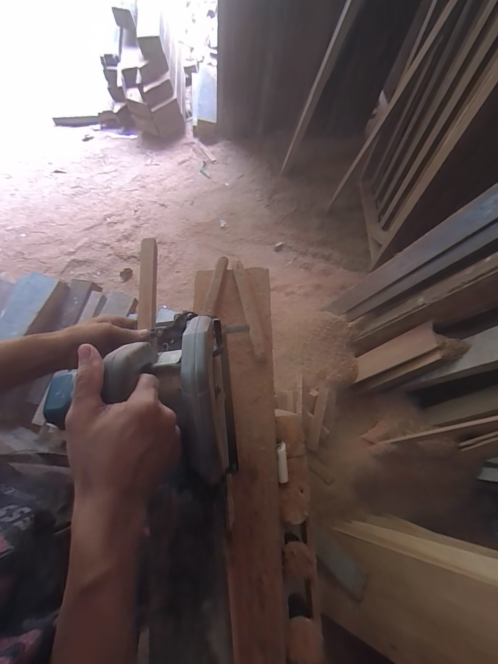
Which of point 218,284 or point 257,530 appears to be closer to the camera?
point 257,530

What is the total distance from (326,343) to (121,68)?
1664mm

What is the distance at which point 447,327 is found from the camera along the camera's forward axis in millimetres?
789

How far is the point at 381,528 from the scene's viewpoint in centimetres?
87.7

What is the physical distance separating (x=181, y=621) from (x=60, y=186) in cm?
192.4

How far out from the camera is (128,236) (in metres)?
1.51

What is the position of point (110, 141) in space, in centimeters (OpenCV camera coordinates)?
(-79.1, -108.8, 169.4)

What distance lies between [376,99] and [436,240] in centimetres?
145.0

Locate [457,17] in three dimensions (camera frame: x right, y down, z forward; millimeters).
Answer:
(607, -917, 862)

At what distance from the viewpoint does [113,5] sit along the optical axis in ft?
4.68

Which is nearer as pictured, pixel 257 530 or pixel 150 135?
pixel 257 530

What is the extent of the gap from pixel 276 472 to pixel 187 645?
0.23 metres

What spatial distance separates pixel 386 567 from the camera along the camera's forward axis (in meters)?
0.74

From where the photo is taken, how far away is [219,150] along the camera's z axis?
1687 mm

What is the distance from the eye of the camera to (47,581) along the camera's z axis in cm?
25.9

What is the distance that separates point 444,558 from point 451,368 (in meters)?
0.45

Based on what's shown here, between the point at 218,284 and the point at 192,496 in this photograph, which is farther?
the point at 218,284

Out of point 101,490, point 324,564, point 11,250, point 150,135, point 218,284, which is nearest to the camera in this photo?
point 101,490

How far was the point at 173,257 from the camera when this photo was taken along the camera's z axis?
58.54 inches

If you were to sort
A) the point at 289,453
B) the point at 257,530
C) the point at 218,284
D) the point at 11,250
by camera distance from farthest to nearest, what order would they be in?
the point at 11,250
the point at 218,284
the point at 289,453
the point at 257,530

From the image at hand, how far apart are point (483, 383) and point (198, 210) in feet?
4.67

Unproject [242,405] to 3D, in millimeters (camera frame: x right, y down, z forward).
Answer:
(-11, 132, 532)

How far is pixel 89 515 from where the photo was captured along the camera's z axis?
0.780 ft
